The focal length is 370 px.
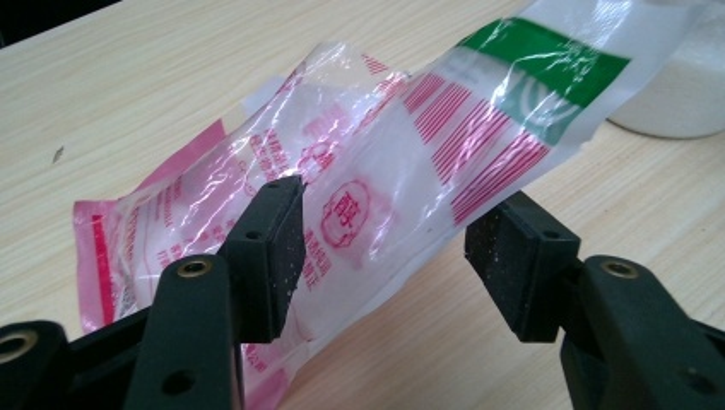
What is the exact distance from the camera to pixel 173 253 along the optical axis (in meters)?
0.134

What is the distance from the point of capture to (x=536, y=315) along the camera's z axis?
77 mm

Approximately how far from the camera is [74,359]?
6.0 centimetres

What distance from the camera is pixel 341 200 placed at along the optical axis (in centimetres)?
9.8

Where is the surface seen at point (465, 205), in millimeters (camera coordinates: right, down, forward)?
(23, 0, 81)

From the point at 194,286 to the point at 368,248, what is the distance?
0.041m

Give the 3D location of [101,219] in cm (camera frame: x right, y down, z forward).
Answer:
(-13.5, 0.7, 19.1)

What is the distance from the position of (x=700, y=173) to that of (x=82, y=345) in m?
0.248

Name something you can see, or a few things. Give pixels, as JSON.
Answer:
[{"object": "bag", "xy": [368, 146]}]

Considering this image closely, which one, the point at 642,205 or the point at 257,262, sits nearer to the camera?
the point at 257,262

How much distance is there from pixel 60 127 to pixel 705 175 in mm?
413

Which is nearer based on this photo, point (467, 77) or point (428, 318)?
point (467, 77)

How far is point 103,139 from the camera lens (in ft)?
0.868

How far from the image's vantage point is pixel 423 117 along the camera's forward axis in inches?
3.49

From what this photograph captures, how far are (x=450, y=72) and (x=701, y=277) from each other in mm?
153

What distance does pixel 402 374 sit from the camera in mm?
150

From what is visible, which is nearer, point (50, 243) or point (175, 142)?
point (50, 243)

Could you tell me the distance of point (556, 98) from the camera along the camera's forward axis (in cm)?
7.2
